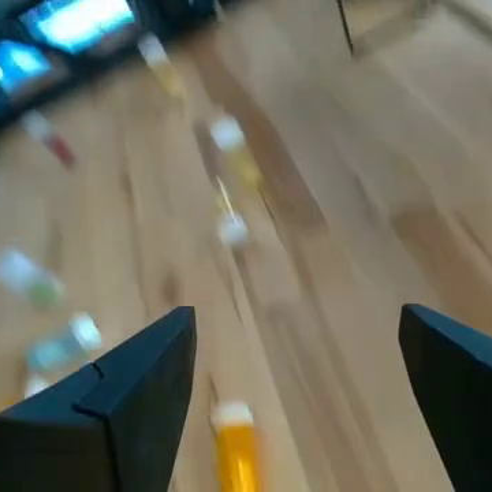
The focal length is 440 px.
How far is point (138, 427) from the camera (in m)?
0.069
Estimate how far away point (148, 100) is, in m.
0.604
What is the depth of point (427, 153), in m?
0.387
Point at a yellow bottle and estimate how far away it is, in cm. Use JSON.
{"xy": [231, 417], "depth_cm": 31.8}
